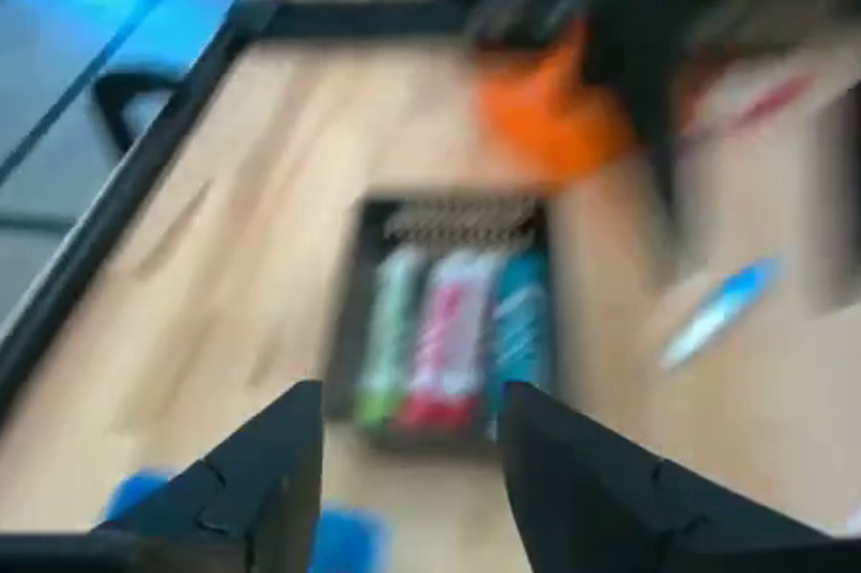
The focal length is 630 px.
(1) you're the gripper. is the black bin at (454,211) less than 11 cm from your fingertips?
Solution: No
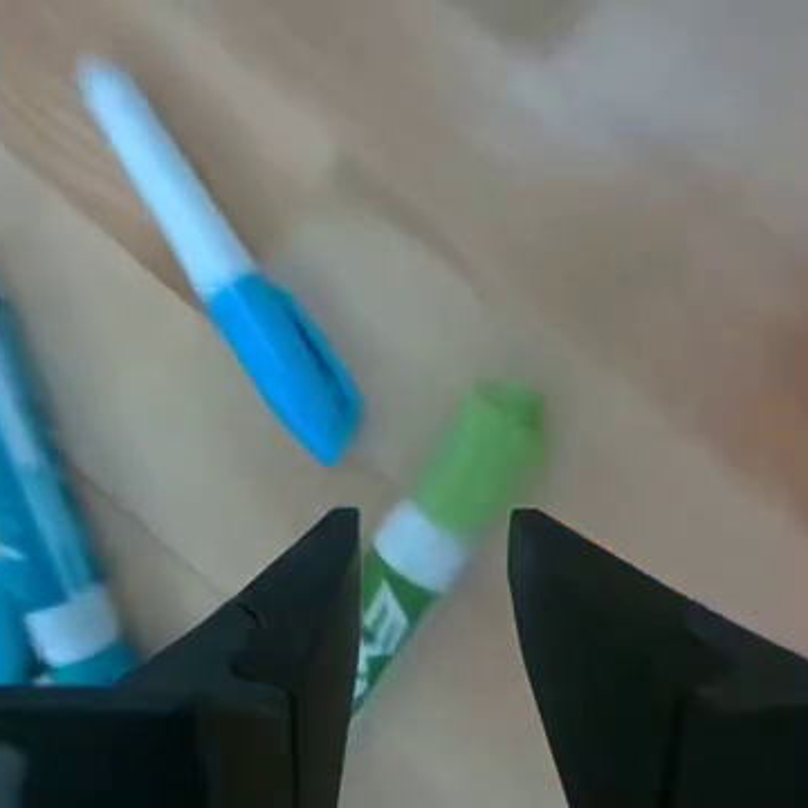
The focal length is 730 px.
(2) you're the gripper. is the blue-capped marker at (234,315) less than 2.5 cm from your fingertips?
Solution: No
